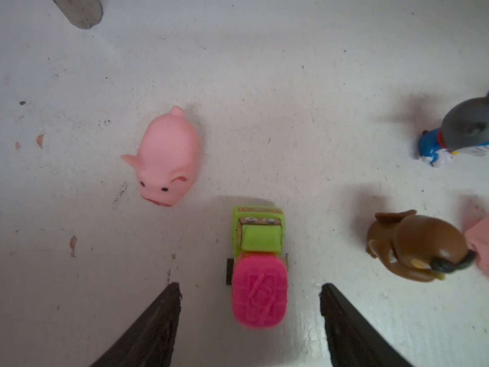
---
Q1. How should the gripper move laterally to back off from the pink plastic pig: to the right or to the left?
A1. right

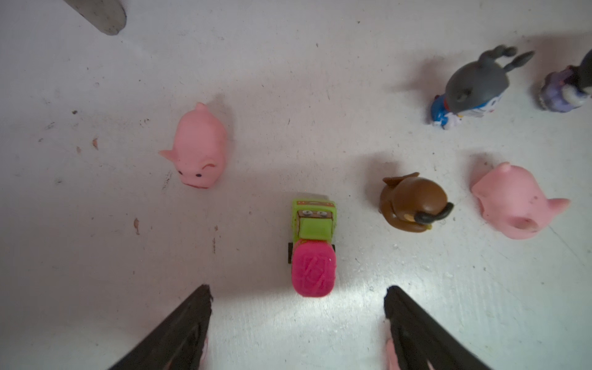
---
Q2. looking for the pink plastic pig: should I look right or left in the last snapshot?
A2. left

